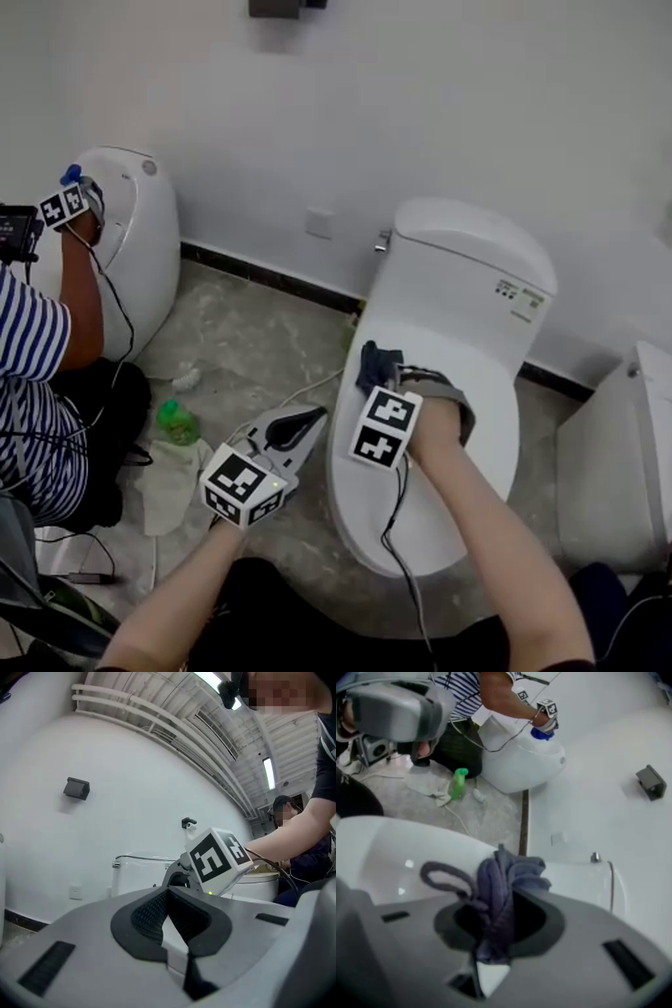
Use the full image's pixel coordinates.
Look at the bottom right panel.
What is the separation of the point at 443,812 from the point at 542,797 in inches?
34.35

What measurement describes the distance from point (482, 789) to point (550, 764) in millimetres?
537

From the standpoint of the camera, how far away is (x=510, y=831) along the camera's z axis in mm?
870

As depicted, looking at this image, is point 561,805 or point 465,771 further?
point 561,805

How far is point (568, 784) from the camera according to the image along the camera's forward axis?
74.3 centimetres

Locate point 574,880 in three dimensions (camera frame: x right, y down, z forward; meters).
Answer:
(0.190, 0.110, 0.227)

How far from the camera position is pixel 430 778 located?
1.548ft

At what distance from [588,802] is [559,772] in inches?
12.41

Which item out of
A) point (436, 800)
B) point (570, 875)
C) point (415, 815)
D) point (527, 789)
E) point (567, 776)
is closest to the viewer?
point (570, 875)

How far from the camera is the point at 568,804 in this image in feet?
2.249

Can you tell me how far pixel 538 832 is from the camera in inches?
31.16

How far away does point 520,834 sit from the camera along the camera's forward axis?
935mm

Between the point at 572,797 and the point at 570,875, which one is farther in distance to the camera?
the point at 572,797

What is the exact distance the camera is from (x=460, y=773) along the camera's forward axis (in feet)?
1.336

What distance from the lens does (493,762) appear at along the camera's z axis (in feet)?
1.943

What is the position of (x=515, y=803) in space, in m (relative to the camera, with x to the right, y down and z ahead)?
(0.130, -0.385, 1.010)

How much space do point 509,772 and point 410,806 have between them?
679 millimetres
